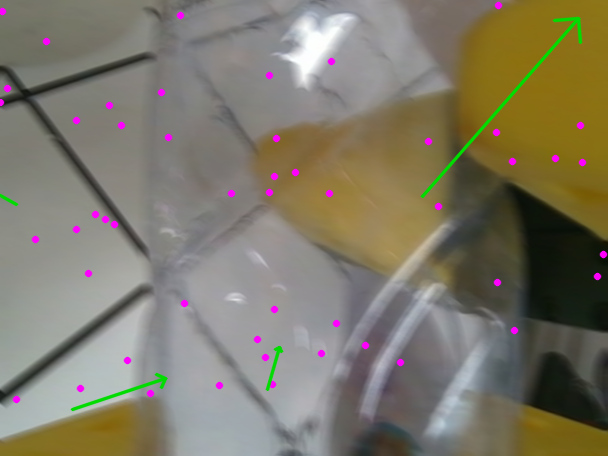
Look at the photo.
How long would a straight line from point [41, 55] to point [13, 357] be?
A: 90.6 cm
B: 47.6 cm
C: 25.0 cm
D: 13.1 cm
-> D
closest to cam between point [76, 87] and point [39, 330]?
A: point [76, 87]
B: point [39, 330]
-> B
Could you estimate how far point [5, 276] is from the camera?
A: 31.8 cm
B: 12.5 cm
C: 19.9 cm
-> C
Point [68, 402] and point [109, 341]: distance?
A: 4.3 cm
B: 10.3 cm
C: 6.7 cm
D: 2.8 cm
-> D
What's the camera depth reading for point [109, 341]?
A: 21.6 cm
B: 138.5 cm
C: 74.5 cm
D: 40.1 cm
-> A
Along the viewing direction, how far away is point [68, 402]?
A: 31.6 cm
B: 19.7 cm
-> B
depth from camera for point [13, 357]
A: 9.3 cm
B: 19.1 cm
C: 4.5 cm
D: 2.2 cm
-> B
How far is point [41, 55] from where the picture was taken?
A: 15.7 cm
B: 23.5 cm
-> B
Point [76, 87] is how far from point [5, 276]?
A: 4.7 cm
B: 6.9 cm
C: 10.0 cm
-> C
